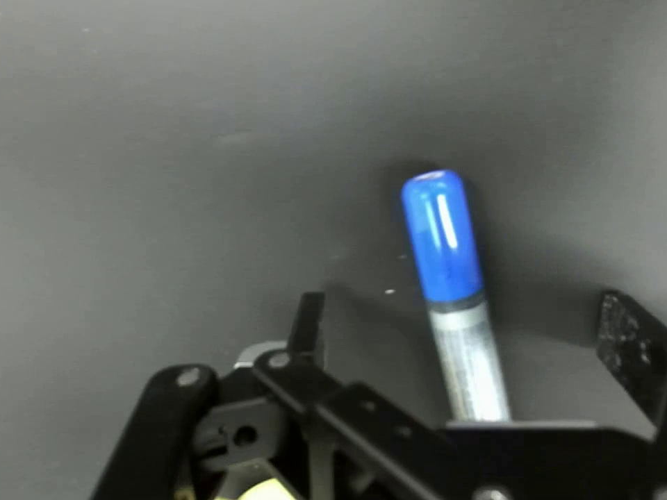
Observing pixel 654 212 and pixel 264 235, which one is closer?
pixel 654 212

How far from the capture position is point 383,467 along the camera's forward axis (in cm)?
7.9

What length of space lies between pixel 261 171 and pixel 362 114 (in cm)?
3.7

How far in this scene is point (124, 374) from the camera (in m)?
0.207

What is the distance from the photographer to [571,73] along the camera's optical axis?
0.136 m

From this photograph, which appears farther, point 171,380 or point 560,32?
point 560,32

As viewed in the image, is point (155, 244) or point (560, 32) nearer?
point (560, 32)

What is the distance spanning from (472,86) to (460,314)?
0.220 ft

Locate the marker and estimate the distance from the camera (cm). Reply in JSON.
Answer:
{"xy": [451, 278], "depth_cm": 15.0}

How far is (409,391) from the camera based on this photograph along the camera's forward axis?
18.3 cm

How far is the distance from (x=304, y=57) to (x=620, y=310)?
117 mm

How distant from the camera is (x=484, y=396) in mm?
163

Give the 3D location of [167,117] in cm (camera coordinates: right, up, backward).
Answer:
(-5.2, 4.2, -16.6)

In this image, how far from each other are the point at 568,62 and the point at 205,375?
123mm

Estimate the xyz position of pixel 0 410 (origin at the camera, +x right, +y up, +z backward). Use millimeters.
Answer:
(-141, -68, -227)

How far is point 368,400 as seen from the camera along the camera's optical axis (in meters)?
0.094

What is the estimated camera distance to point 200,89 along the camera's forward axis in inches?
6.32

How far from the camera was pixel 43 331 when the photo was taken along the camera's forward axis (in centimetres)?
20.7
